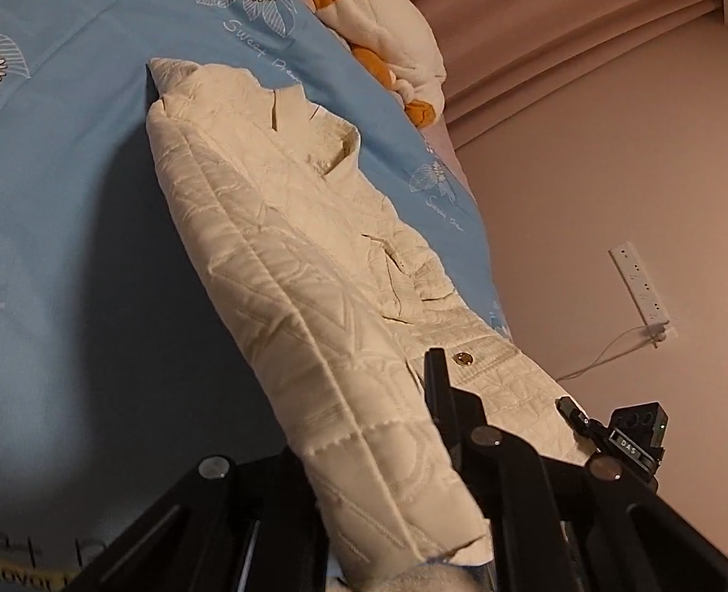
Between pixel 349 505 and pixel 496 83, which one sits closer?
pixel 349 505

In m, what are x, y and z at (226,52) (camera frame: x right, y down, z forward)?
(-0.201, -0.323, 0.431)

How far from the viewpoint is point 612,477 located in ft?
0.204

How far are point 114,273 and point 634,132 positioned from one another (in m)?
1.745

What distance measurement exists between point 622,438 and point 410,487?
0.366 meters

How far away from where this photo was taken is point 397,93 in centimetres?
81.1

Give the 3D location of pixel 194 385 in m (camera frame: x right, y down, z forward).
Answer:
(-0.115, 0.061, 0.240)

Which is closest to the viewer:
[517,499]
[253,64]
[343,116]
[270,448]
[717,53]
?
[517,499]

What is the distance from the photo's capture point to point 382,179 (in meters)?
0.711

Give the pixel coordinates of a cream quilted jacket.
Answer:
[302, 253]

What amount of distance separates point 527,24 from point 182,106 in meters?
1.598

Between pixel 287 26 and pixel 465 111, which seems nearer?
pixel 287 26

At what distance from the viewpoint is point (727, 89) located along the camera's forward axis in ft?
3.007

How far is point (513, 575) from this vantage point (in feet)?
0.147

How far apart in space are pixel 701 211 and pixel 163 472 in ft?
5.288

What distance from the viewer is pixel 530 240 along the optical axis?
144.1 centimetres

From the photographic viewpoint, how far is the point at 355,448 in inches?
2.82

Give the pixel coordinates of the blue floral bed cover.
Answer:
(56, 204)

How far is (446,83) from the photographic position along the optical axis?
1.465m
